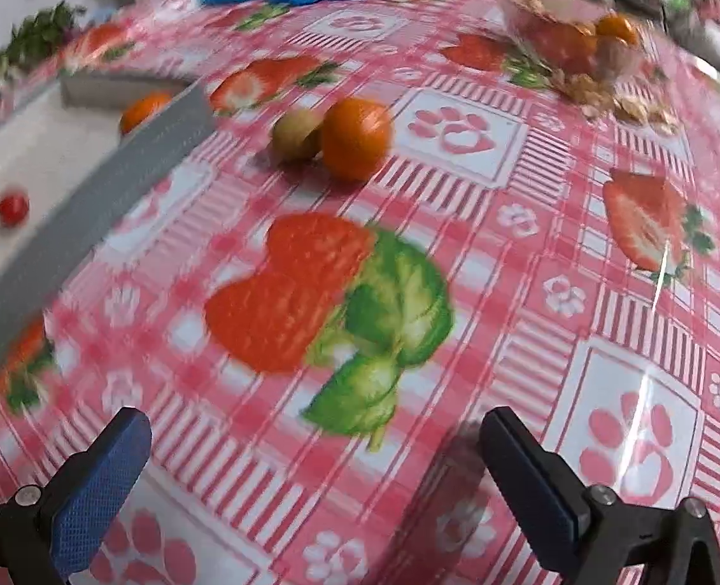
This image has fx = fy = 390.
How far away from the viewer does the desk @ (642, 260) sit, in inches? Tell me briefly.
Close to 5.9 inches.

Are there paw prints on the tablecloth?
Yes, there are.

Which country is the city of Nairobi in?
Nairobi is in Kenya.

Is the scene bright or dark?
Bright

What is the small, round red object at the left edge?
It looks like a cherry tomato or a similar small red fruit.

